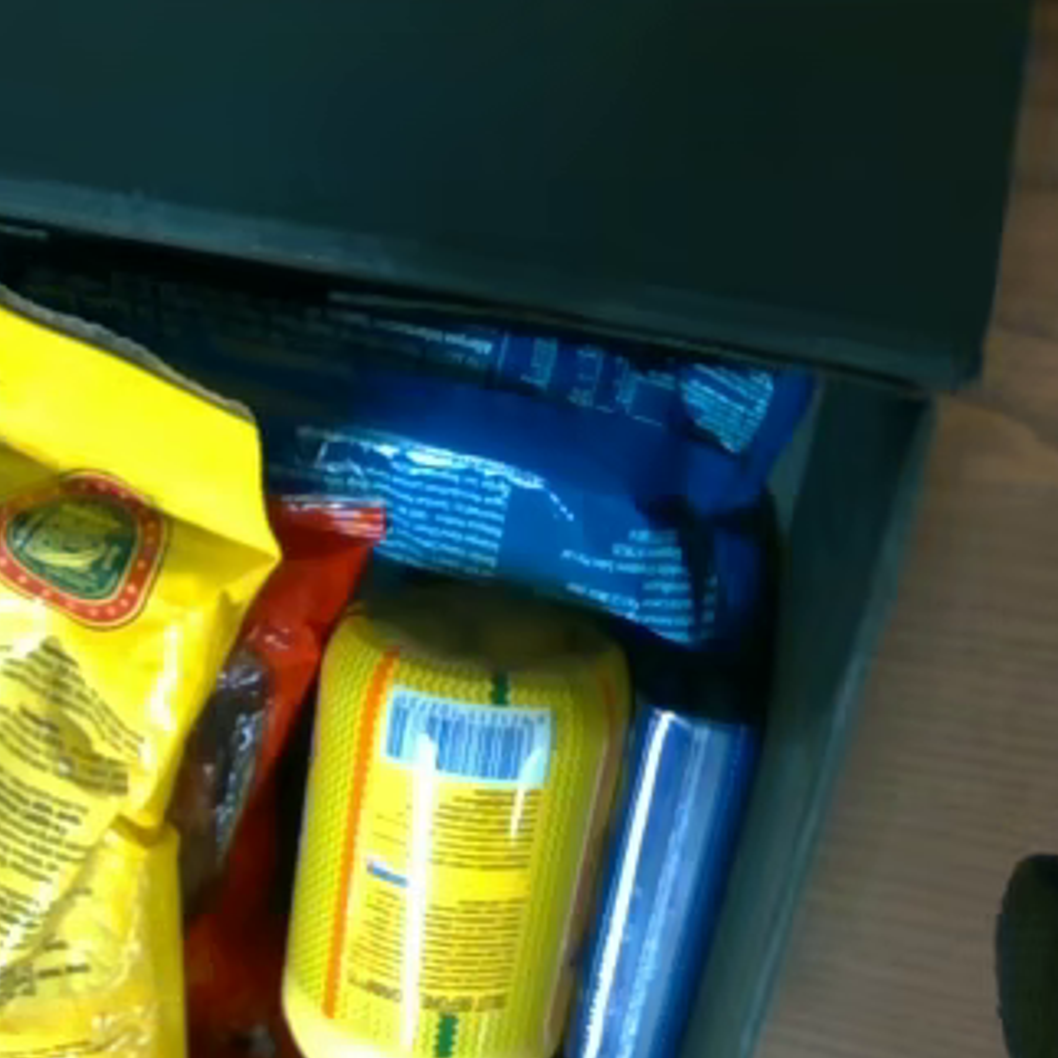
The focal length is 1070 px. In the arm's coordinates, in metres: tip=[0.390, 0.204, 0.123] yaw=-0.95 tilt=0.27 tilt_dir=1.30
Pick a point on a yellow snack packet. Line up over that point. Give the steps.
Yellow snack packet: pixel (8, 542)
Spot straight below the gripper: (559, 647)
Gap right in the image ≈ -0.080 m
Gap up in the image ≈ 0.021 m
Image right, in the arm's axes = (cos(yaw), sin(yaw)) = (cos(-0.95), sin(-0.95)) = (0.582, -0.813)
Image up, in the arm's axes = (-sin(yaw), cos(yaw)) = (0.813, 0.582)
Move = gap right × image right + gap up × image up = -0.080 × (0.582, -0.813) + 0.021 × (0.813, 0.582) = (-0.029, 0.077) m
Target = tip + move = (0.390, 0.204) + (-0.029, 0.077) = (0.361, 0.281) m
Length of the move = √((-0.029)² + 0.077²) = 0.082 m
Lined up already (within 0.02 m)? 0.082 ≥ 0.02, so no
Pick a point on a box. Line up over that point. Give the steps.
Box: pixel (669, 155)
Spot straight below the gripper: (559, 647)
Gap right in the image ≈ 0.015 m
Gap up in the image ≈ 0.074 m
Image right, in the arm's axes = (cos(yaw), sin(yaw)) = (cos(-0.95), sin(-0.95)) = (0.582, -0.813)
Image up, in the arm's axes = (-sin(yaw), cos(yaw)) = (0.813, 0.582)
Move = gap right × image right + gap up × image up = 0.015 × (0.582, -0.813) + 0.074 × (0.813, 0.582) = (0.069, 0.031) m
Target = tip + move = (0.390, 0.204) + (0.069, 0.031) = (0.459, 0.235) m
Length of the move = √(0.069² + 0.031²) = 0.076 m
Lined up already (within 0.02 m)? 0.076 ≥ 0.02, so no
